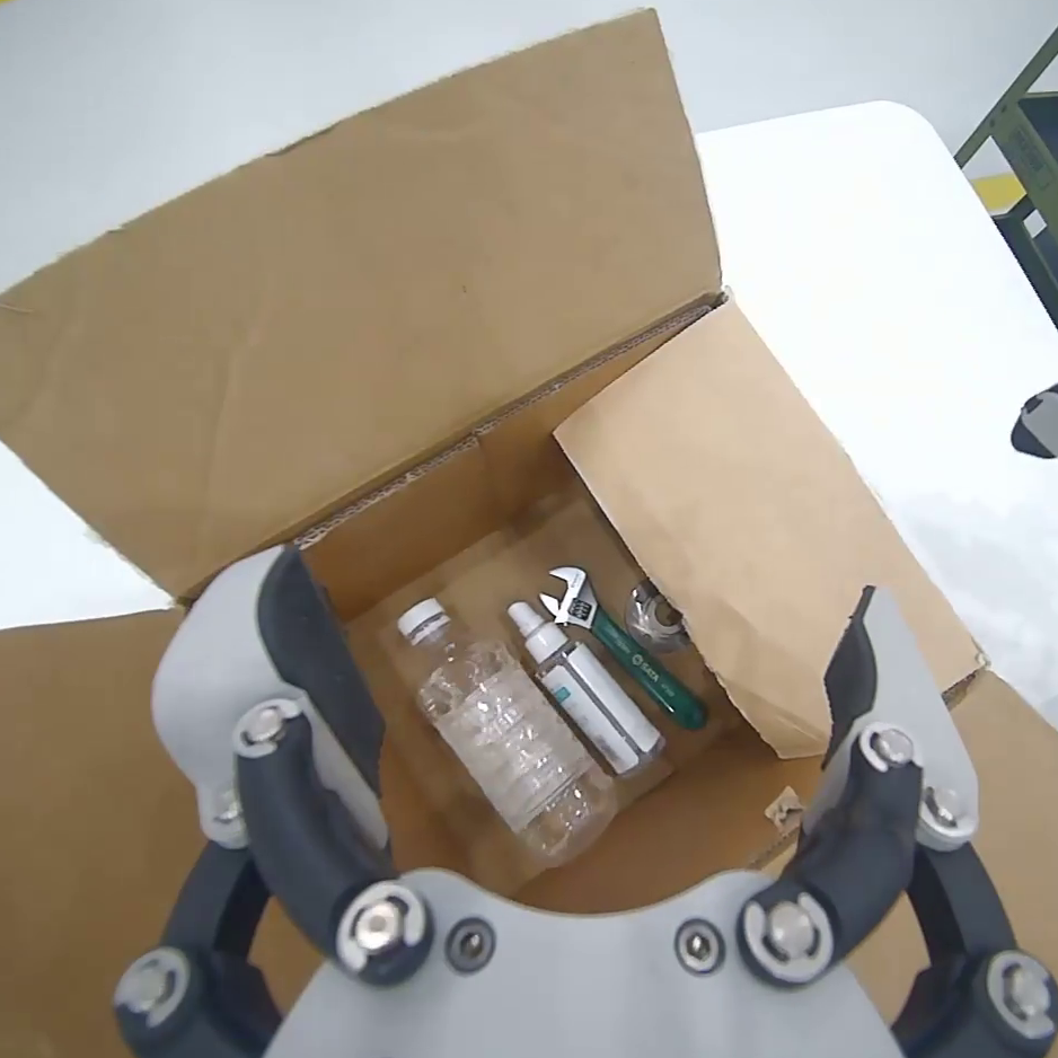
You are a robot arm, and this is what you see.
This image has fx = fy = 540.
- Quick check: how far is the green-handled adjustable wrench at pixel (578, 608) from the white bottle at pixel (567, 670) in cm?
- 4.5 cm
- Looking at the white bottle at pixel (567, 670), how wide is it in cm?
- 3.7 cm
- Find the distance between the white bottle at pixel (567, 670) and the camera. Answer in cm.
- 35.1 cm
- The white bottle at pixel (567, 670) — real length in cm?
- 13.5 cm
